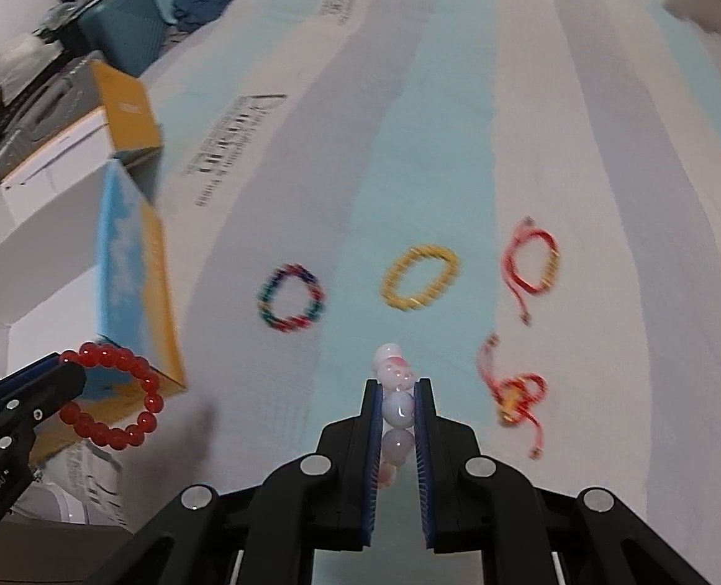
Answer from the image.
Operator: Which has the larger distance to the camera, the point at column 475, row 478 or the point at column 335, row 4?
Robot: point at column 335, row 4
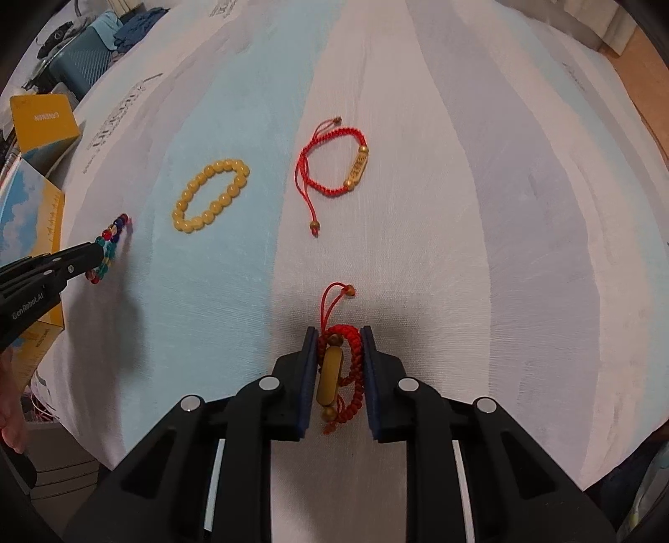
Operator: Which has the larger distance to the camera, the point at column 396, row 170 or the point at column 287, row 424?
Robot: point at column 396, row 170
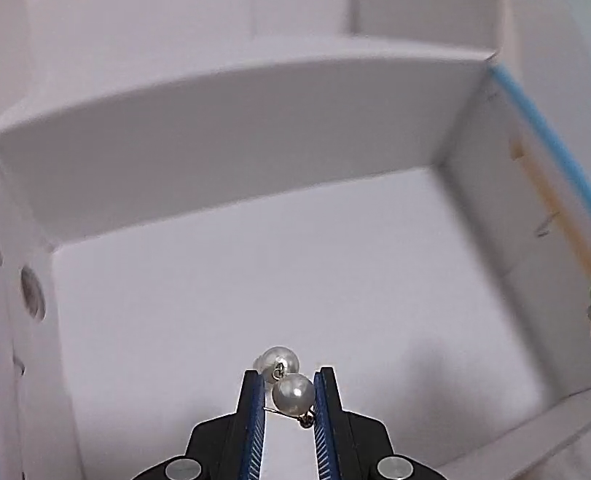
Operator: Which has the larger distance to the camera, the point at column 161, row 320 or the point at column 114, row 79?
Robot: point at column 161, row 320
